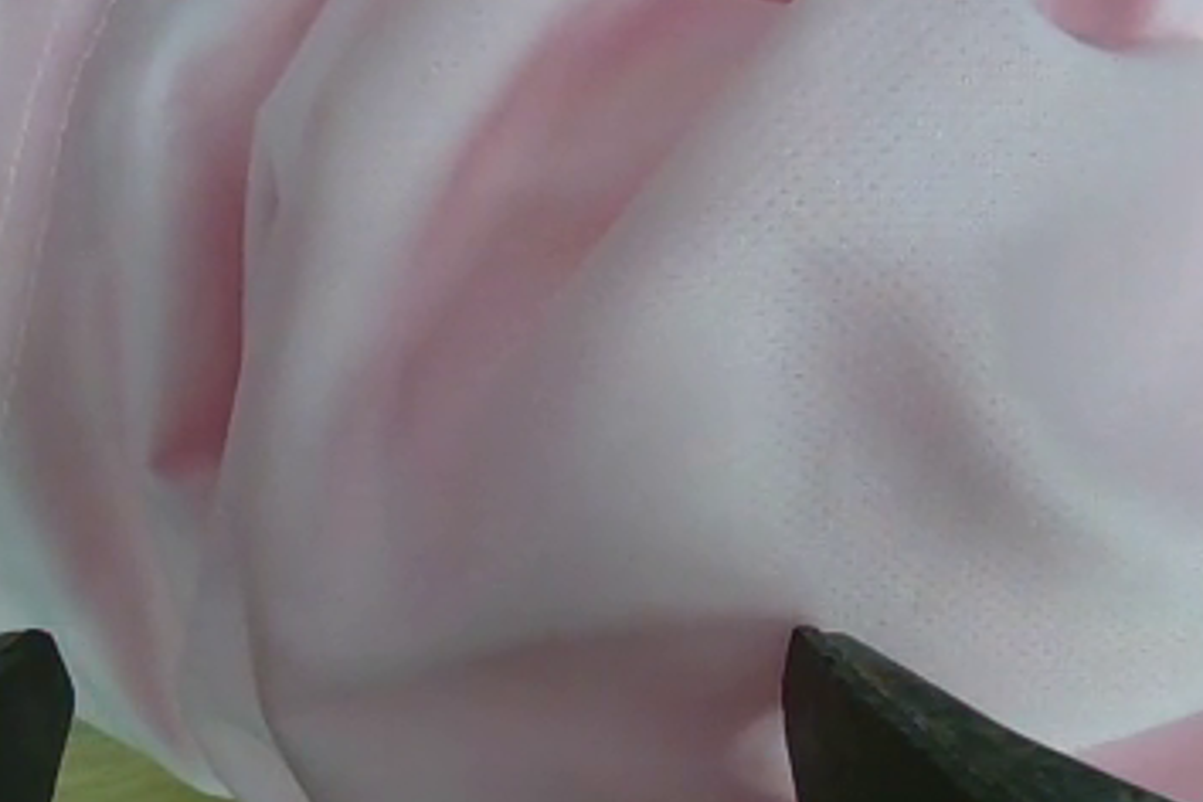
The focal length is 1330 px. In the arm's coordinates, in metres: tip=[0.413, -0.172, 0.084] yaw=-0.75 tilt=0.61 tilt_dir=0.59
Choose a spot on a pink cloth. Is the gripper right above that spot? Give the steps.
Pink cloth: pixel (589, 185)
Going straight down, the gripper lands at: (422, 656)
Gap right in the picture ≈ 0.019 m
Gap up in the picture ≈ 0.051 m
Picture right, in the arm's axes = (cos(yaw), sin(yaw)) = (cos(-0.75), sin(-0.75)) = (0.732, -0.682)
Picture up, in the arm's axes = (-sin(yaw), cos(yaw)) = (0.682, 0.732)
Move = gap right * picture right + gap up * picture up = 0.019 * (0.732, -0.682) + 0.051 * (0.682, 0.732) = (0.049, 0.024) m
Target = tip + move = (0.413, -0.172) + (0.049, 0.024) = (0.462, -0.148) m
Distance to move = sqrt(0.049^2 + 0.024^2) = 0.055 m
Lined up (within 0.02 m)? 0.055 >= 0.02, so no
